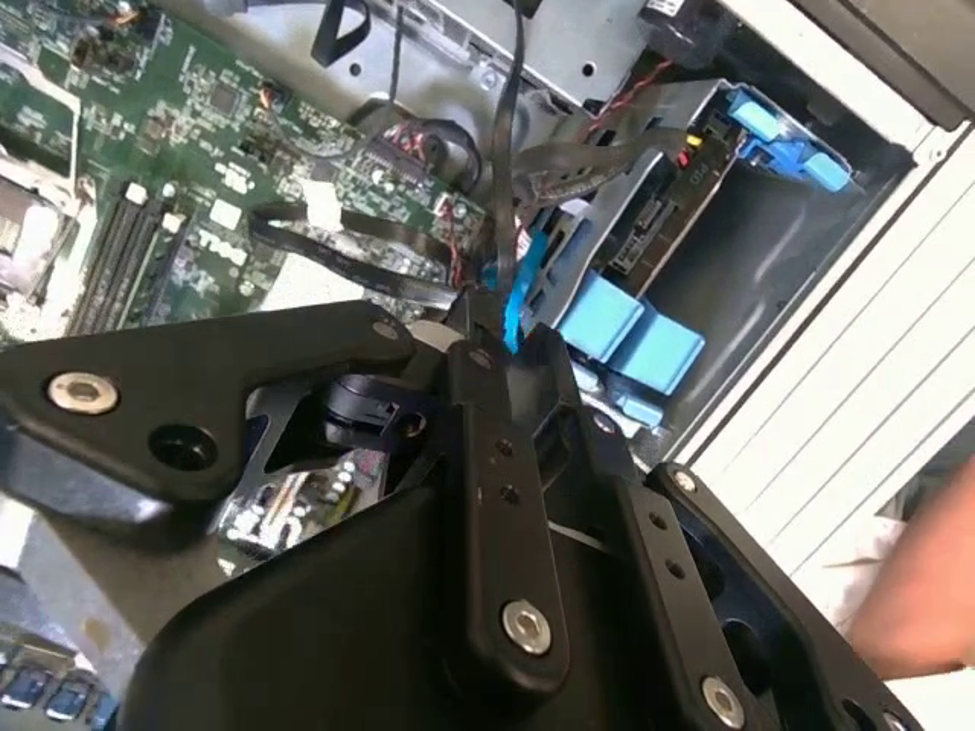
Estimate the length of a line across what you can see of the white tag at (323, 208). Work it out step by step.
True size ≈ 1.8 cm
Edges: (319, 182), (328, 231)
Size in pixels = √((328 - 319)² + (231 - 182)²) = 50 px
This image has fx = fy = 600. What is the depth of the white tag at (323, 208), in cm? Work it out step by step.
Depth = focal length × true size / size in pixels = 600 × 1.8 / 50 = 21.6 cm
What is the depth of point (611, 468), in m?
0.107
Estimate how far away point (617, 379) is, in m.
0.235
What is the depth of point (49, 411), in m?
0.063
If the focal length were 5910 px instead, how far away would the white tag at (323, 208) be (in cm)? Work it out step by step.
Depth = focal length × true size / size in pixels = 5910 × 1.8 / 50 = 212.8 cm
